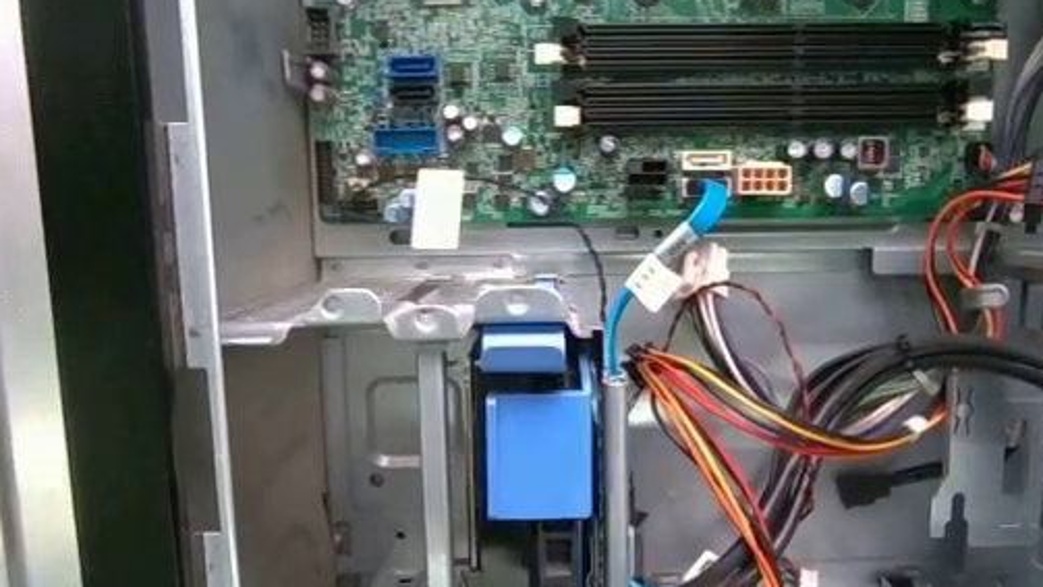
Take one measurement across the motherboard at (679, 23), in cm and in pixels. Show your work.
True span ≈ 23.8 cm
Opposite edges: (307, 23), (994, 23)
Span in pixels = 994 - 307 = 687 px
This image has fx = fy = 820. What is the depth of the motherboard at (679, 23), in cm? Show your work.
Distance from the camera = focal length · true span / span in pixels = 820 · 23.8 / 687 = 28.4 cm
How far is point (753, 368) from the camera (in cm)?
29.1
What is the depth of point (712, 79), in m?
0.29
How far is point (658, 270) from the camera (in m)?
0.26
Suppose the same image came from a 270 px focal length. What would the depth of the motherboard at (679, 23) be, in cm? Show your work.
Distance from the camera = focal length · true span / span in pixels = 270 · 23.8 / 687 = 9.4 cm
